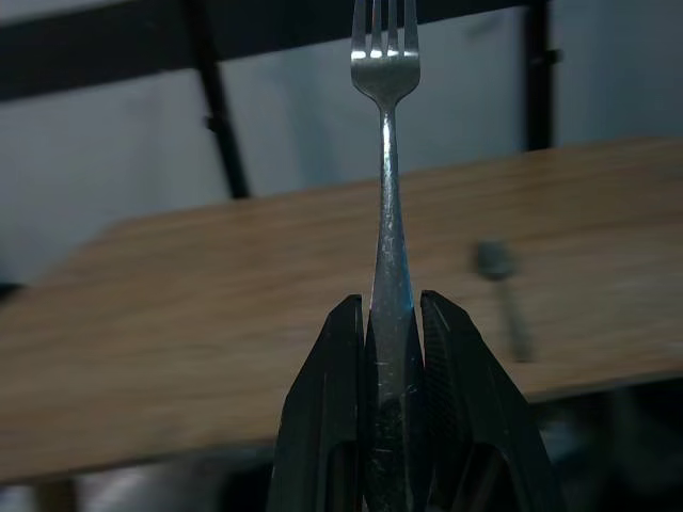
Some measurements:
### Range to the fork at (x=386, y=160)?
Approx. 0.120 m

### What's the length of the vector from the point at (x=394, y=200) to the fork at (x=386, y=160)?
Approx. 0.013 m

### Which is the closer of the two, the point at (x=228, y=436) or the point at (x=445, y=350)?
The point at (x=445, y=350)

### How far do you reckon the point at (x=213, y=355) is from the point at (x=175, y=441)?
Approx. 0.088 m

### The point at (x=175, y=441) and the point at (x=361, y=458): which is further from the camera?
The point at (x=175, y=441)

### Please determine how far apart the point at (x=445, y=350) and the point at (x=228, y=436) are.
Approx. 0.216 m

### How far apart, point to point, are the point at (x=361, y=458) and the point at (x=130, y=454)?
Approx. 0.251 m

